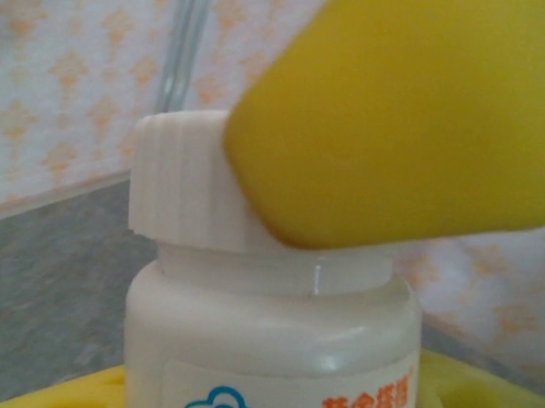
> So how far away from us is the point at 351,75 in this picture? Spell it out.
two inches
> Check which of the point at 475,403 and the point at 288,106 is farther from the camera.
the point at 475,403
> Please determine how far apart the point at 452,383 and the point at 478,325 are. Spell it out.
twenty-five inches
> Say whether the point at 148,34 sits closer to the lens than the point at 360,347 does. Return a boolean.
false
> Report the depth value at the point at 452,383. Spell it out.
three inches
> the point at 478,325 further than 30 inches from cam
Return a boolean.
false
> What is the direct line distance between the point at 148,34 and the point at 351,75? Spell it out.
twenty-six inches
